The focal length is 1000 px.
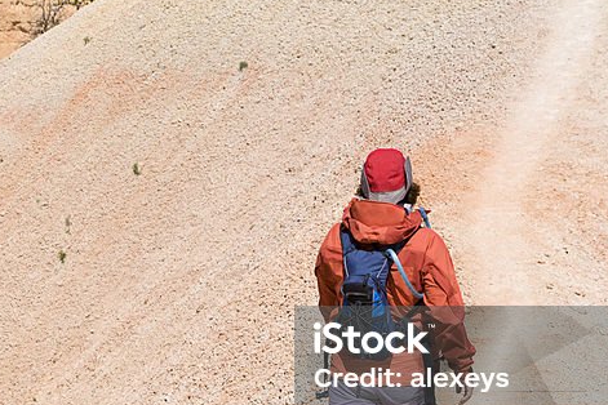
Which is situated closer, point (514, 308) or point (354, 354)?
point (354, 354)

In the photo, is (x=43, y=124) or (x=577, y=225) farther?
(x=43, y=124)

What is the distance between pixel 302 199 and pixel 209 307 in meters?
2.57

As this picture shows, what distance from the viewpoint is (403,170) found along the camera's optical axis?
7407mm

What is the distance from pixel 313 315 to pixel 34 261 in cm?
917

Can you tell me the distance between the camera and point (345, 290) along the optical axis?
24.2 ft

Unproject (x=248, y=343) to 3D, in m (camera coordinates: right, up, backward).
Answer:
(-0.74, -1.88, -13.36)

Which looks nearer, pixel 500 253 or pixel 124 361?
pixel 500 253

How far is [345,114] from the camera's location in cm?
1821

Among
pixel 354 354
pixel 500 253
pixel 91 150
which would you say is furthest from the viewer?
pixel 91 150

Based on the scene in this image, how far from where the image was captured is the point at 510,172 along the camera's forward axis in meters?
13.8

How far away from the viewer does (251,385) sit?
494 inches

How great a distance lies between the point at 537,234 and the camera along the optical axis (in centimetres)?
1246

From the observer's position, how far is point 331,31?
832 inches

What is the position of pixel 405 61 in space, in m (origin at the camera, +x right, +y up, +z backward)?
(1.80, 2.55, -18.55)

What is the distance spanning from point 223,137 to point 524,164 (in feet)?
25.2

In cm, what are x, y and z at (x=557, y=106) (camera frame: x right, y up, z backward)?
(362, 139, -1524)

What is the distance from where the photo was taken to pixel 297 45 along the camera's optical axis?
21.4m

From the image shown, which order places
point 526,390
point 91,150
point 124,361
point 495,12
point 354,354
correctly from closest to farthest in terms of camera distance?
point 354,354 < point 526,390 < point 124,361 < point 495,12 < point 91,150

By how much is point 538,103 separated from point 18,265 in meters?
10.9

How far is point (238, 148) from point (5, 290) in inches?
218

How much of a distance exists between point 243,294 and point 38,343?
537cm

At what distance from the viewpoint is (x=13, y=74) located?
2722 centimetres
